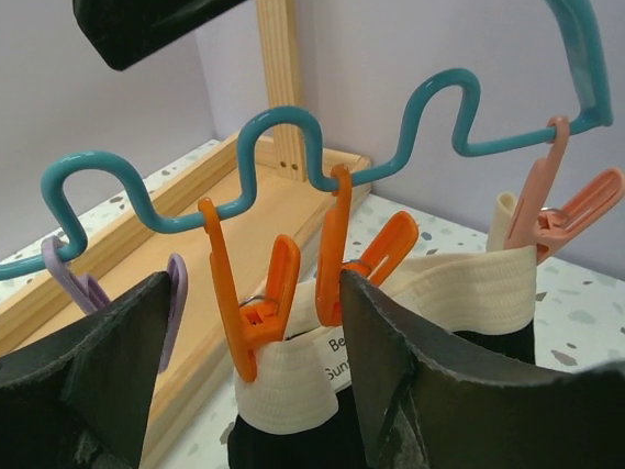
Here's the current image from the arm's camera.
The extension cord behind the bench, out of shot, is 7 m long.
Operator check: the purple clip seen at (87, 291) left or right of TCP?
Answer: left
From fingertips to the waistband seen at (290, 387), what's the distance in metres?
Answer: 0.043 m
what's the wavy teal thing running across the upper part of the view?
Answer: It's a hanger with clips on it.
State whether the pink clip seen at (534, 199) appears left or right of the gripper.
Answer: right
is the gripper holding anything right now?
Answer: nothing clearly gripped, fingers are apart
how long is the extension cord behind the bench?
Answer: 7 m
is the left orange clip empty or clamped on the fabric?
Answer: clamped on the fabric
